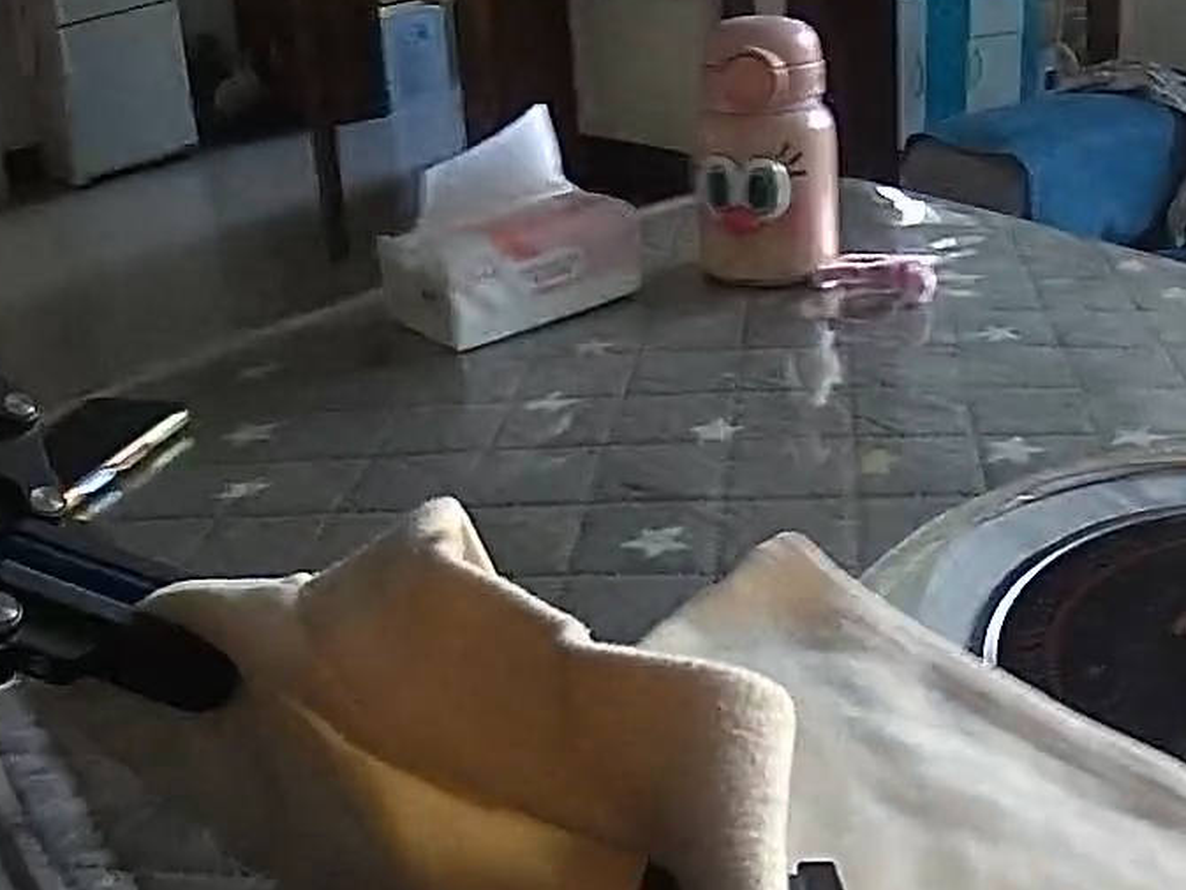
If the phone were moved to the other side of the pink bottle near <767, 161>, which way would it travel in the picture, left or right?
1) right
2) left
1) right
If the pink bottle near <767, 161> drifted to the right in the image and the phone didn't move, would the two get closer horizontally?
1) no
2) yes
1) no
